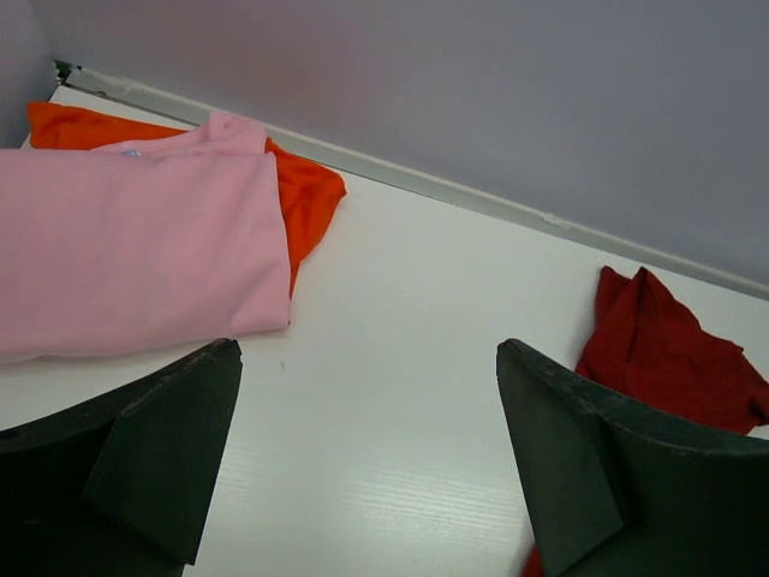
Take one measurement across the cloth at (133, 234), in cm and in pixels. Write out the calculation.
True size ≈ 17.0 cm
Edges: (121, 154), (151, 348)
Apparent size = √((151 − 121)² + (348 − 154)²) = 196 px
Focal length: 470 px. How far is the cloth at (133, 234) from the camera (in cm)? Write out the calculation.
Depth = focal length × true size ÷ apparent size = 470 × 17.0 ÷ 196 = 40.8 cm
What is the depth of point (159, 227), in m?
0.386
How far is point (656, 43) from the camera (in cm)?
40.7
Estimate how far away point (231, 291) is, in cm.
39.3
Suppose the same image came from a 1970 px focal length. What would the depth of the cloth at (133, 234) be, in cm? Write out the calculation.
Depth = focal length × true size ÷ apparent size = 1970 × 17.0 ÷ 196 = 170.9 cm
